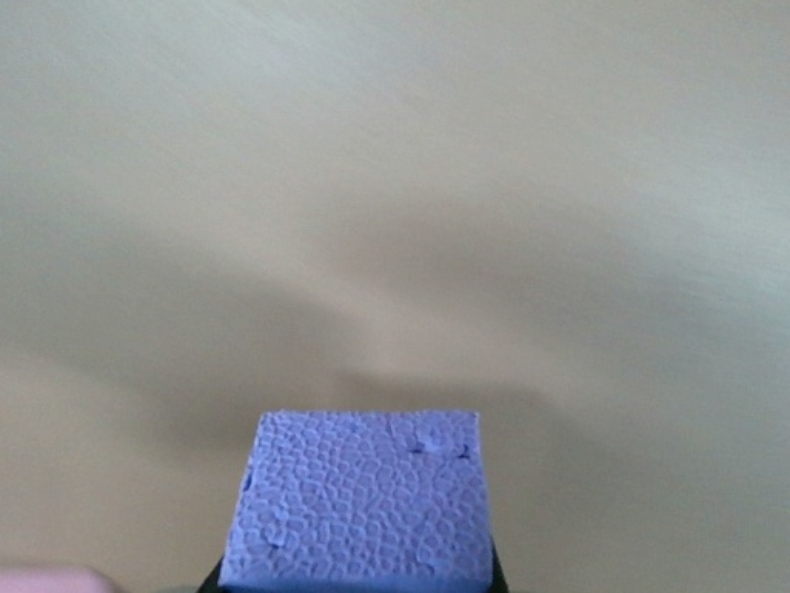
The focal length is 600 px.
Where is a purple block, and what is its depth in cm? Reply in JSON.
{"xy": [358, 562], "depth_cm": 12.0}
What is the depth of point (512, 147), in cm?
20.8
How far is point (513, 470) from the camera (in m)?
0.254
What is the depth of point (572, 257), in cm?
22.2
